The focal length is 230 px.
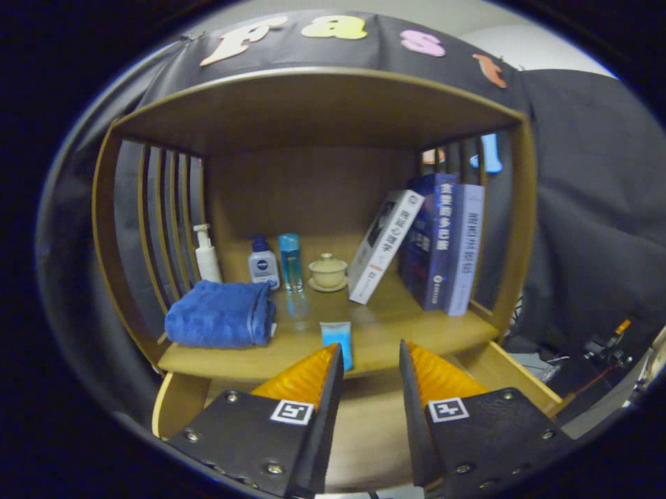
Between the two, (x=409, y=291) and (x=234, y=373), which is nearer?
(x=234, y=373)

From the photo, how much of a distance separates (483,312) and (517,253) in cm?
13.4

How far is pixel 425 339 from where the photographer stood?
279mm

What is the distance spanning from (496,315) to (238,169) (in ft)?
2.027

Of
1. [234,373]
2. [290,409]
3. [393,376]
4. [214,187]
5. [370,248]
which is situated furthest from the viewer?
[214,187]

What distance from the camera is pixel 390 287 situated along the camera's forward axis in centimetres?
47.0

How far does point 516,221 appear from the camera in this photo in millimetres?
232

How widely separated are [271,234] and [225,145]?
0.262m

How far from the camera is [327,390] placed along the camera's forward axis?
0.084 metres

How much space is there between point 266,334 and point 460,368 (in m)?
0.336

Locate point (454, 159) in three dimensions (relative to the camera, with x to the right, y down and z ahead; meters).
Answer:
(0.223, -0.204, 0.360)

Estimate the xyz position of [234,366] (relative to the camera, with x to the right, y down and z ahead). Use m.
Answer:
(-0.143, 0.176, 0.247)

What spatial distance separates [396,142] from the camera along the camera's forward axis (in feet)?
1.408

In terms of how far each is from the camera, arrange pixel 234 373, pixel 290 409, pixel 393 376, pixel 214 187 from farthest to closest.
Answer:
1. pixel 214 187
2. pixel 393 376
3. pixel 234 373
4. pixel 290 409

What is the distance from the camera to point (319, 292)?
478 millimetres

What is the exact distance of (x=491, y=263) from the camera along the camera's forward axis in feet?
2.424

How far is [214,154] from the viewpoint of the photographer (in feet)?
1.428

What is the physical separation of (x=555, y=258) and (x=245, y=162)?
119.7cm

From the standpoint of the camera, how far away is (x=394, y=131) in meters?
0.356

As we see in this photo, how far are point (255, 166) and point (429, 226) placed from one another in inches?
16.14

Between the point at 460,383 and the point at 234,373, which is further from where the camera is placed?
the point at 234,373

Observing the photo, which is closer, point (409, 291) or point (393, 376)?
point (393, 376)

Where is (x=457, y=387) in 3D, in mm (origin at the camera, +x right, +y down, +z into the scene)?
(50, 69, 69)
